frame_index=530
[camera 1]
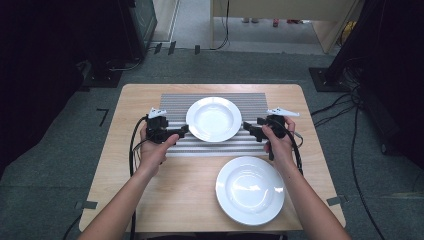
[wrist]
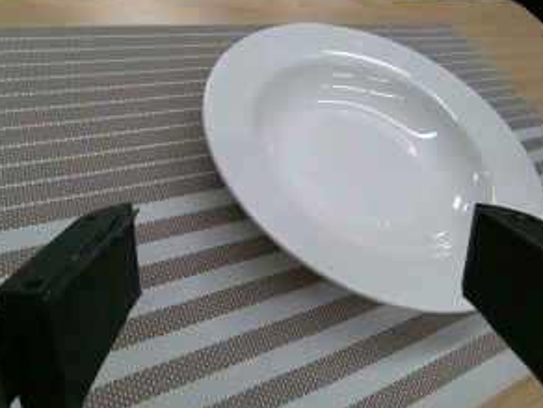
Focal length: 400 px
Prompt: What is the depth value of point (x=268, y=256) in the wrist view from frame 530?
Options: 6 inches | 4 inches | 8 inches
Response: 8 inches

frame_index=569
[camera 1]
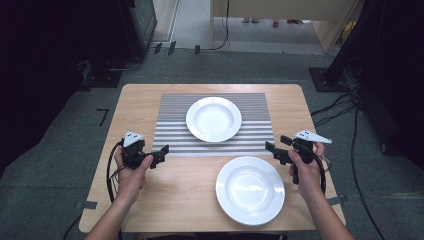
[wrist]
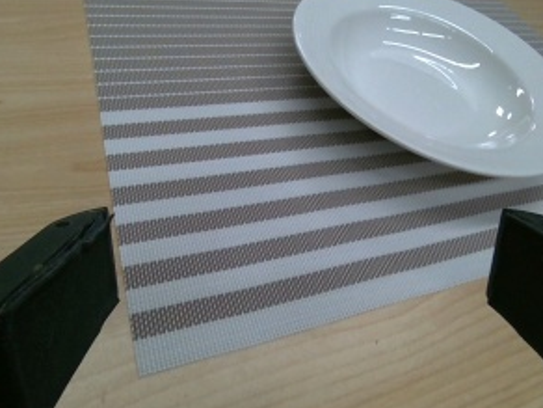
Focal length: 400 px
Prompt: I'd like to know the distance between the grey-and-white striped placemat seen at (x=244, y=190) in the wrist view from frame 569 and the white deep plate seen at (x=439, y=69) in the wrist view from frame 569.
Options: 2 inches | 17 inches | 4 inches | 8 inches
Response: 8 inches

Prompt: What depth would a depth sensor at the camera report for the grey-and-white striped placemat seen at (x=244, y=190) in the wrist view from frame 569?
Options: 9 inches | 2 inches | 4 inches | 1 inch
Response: 9 inches

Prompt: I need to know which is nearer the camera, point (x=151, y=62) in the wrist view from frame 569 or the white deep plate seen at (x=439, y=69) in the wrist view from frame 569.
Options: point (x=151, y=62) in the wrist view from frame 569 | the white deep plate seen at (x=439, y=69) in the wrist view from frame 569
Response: point (x=151, y=62) in the wrist view from frame 569

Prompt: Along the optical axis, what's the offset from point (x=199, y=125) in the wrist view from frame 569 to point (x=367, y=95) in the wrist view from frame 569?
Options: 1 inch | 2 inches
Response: 2 inches

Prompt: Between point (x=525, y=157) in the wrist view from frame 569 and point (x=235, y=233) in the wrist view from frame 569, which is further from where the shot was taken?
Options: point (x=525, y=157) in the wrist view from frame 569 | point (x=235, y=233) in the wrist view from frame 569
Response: point (x=525, y=157) in the wrist view from frame 569

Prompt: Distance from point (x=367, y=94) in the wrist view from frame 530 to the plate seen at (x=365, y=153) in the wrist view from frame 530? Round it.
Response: 2 inches

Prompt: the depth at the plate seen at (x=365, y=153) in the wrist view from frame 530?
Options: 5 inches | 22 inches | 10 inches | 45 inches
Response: 10 inches

